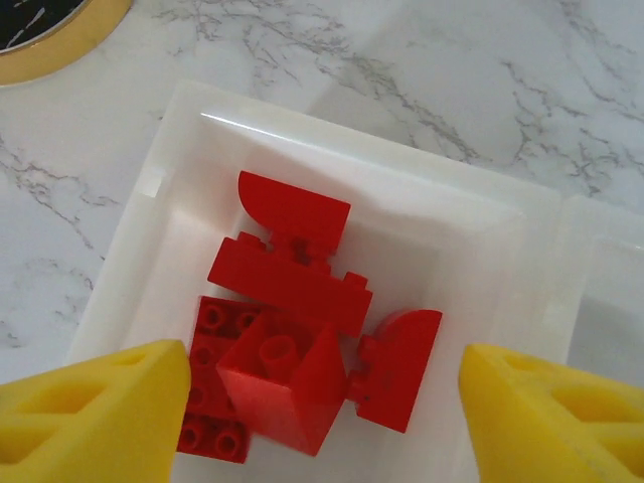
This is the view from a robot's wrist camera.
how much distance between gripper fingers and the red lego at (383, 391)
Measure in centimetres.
About 6 cm.

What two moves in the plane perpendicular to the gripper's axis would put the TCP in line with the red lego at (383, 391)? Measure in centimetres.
Right by 2 cm, then down by 5 cm.

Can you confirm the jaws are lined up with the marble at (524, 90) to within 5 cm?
Nope.

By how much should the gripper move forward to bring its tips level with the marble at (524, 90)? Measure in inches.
About 6 in.

